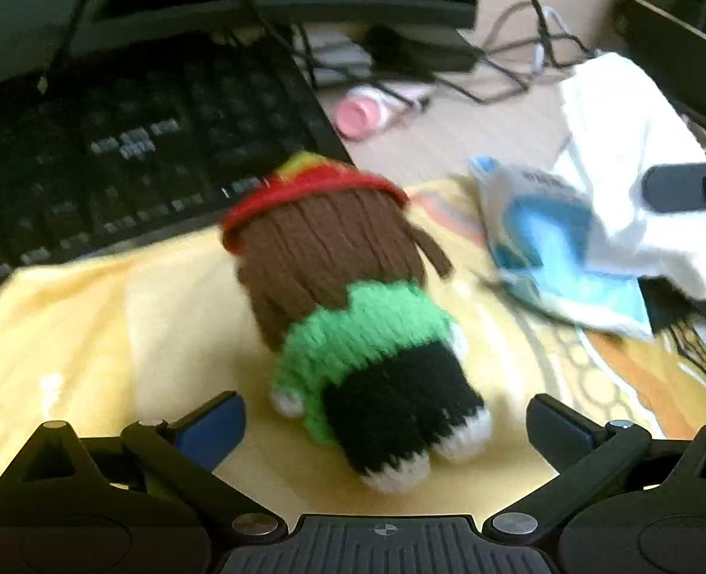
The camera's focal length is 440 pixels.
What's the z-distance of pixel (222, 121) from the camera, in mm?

Around 228mm.

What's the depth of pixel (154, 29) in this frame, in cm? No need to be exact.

Around 20cm.

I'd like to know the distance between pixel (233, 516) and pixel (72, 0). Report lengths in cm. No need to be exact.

Around 25cm.

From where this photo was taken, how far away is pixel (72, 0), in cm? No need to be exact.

Around 16cm.

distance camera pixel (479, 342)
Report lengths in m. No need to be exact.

Around 0.19m.

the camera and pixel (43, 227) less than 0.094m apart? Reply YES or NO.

NO.

